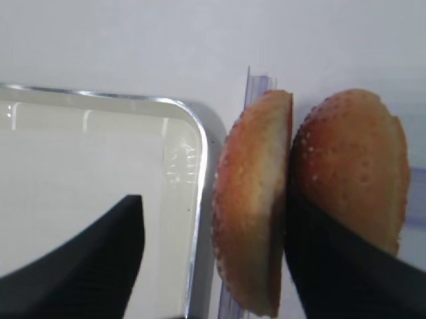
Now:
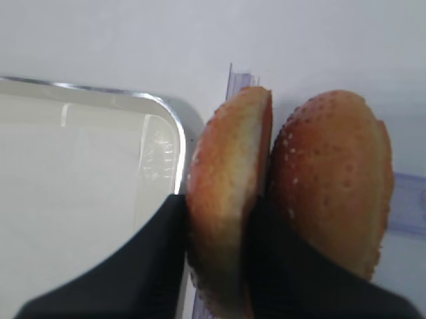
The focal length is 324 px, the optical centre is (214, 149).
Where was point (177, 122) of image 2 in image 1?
[199, 125]
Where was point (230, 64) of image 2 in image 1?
[248, 68]
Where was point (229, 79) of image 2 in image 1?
[247, 82]
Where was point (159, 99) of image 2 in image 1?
[180, 103]
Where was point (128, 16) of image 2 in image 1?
[148, 26]
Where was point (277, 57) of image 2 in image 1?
[293, 58]
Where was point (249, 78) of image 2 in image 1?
[267, 80]
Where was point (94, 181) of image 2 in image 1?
[121, 183]
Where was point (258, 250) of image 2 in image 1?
on the gripper
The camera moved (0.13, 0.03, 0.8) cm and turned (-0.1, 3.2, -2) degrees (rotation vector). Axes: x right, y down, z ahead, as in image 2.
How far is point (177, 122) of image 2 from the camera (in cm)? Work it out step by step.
Same point in image 1: (199, 125)
Lens distortion: small
Without the rotation = (199, 125) rotated by (0.1, -3.2, 2) degrees = (182, 124)
Parallax in x = 182 - 177 = 5 px, too small to triangulate
Depth by eye ≈ 18.4 cm
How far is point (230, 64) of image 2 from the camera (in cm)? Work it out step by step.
Same point in image 1: (248, 68)
Lens distortion: small
Without the rotation = (248, 68) rotated by (0.1, -3.2, 2) degrees = (233, 69)
Parallax in y = 69 - 64 = 5 px, too small to triangulate
Depth by eye ≈ 20.5 cm
